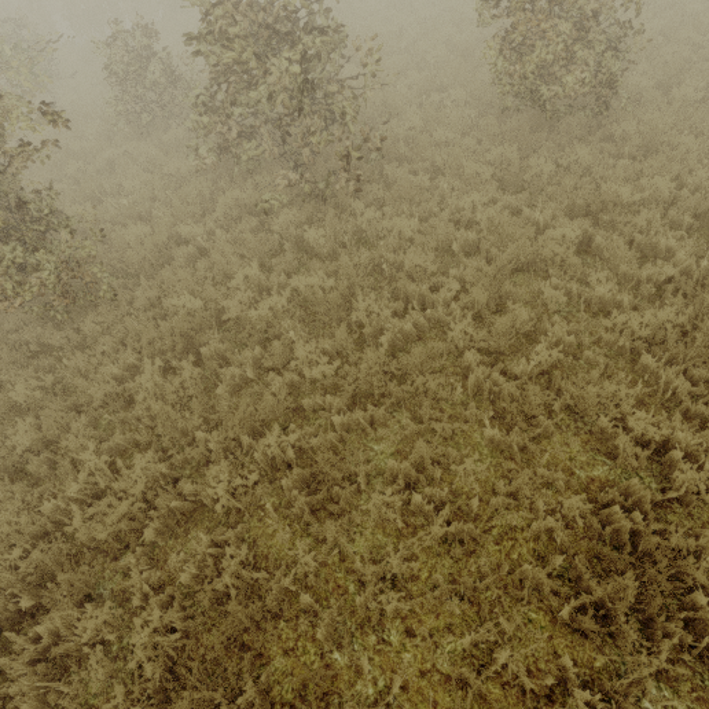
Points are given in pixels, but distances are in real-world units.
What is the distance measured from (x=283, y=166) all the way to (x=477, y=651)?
8.86m

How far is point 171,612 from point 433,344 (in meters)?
4.03

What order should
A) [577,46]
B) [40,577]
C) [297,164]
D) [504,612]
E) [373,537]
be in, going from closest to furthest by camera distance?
[504,612] < [373,537] < [40,577] < [577,46] < [297,164]

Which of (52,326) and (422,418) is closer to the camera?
(422,418)

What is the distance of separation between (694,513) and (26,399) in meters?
7.87

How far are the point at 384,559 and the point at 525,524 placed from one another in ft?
4.78

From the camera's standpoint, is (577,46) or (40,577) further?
(577,46)

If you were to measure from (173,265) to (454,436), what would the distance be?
18.6ft

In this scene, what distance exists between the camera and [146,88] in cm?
1052

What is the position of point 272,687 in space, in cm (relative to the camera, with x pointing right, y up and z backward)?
(-71, -291, -401)

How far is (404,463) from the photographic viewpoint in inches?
181

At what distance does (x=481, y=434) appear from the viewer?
5084mm

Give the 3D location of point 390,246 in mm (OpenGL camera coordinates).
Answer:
(603, 1769, -7078)

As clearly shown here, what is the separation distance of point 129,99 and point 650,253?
11.8m

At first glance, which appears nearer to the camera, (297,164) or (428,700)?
(428,700)

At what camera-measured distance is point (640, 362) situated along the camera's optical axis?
200 inches

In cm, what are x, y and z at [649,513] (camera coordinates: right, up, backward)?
(274, -146, -408)

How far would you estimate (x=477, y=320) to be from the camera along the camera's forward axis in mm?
6113

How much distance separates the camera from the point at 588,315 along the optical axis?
5850 millimetres

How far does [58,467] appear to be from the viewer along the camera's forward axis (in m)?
5.67

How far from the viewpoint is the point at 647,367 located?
200 inches

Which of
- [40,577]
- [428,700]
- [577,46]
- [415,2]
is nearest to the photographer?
[428,700]

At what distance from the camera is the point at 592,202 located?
677cm
